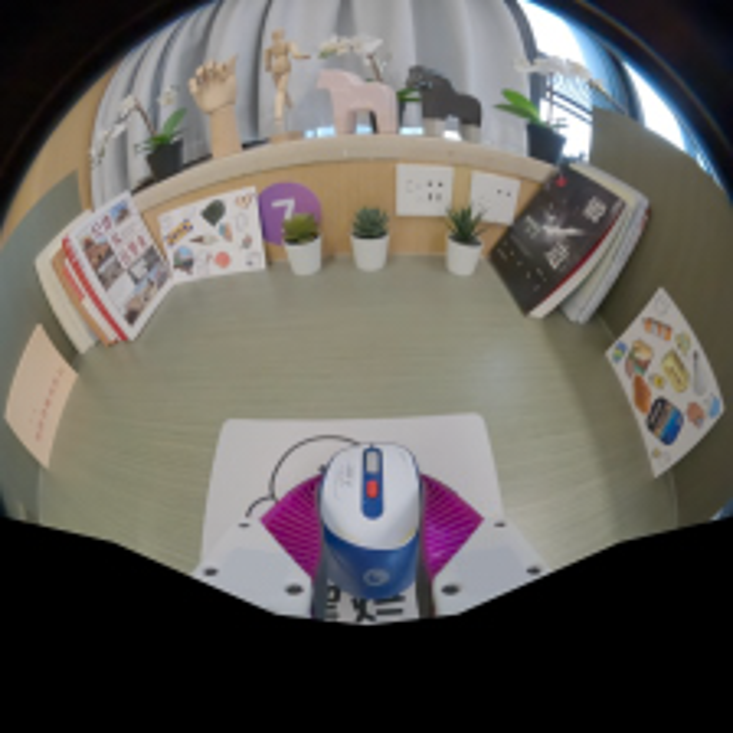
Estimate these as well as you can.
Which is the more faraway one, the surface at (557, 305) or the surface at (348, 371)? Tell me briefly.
I'd go with the surface at (557, 305).
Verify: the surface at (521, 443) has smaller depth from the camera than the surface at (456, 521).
No
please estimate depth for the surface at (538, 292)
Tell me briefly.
345 millimeters.
